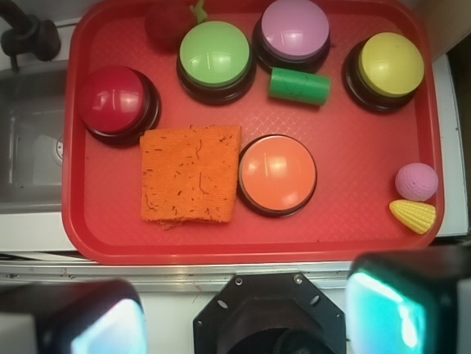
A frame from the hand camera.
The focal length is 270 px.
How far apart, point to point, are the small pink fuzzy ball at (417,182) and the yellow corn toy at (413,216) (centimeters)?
3.6 cm
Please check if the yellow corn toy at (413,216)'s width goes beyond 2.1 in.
no
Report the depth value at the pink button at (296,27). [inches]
10.4 in
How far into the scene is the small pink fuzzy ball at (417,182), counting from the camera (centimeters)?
26.5 cm
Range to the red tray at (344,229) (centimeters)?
29.3 cm
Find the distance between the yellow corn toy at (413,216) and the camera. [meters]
0.273 m
